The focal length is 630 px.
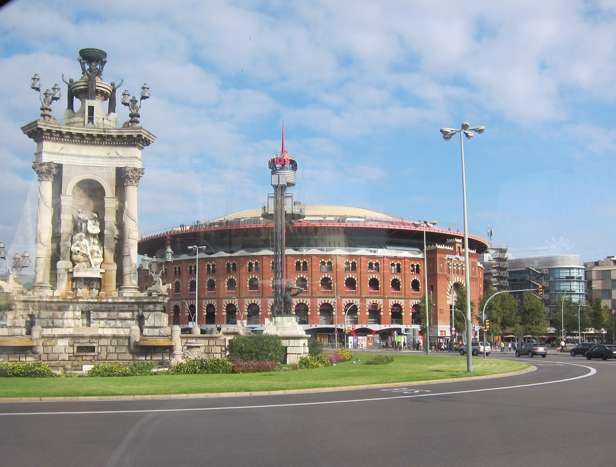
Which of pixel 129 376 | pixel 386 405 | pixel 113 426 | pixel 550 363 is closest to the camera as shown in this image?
pixel 113 426

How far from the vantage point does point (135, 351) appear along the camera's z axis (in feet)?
91.1

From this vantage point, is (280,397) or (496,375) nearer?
(280,397)

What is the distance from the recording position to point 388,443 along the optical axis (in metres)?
10.5

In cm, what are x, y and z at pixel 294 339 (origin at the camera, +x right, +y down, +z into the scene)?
(-72, 554, 3286)

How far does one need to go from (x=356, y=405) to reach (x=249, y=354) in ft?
47.6

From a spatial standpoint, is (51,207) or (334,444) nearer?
(334,444)

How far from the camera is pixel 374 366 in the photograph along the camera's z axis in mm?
32567

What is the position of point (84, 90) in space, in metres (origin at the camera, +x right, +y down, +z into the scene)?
(-11.41, -7.28, 31.88)

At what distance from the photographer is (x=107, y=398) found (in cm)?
1753

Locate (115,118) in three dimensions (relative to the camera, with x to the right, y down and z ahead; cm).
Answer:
(-1005, -598, 3263)

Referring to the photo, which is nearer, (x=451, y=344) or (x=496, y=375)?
(x=496, y=375)

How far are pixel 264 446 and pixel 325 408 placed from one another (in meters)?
5.03

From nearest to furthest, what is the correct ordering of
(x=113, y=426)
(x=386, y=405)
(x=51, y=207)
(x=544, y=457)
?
(x=544, y=457) < (x=113, y=426) < (x=386, y=405) < (x=51, y=207)

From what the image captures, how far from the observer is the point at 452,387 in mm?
21180

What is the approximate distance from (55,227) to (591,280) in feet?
220

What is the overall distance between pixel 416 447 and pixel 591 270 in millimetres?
71383

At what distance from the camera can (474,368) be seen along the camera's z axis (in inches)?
1142

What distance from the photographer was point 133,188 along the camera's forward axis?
31.5m

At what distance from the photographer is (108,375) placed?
2473cm

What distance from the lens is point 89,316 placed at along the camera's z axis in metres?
29.6

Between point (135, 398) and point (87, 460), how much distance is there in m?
8.62

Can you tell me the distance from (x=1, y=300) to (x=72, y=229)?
22.9 feet
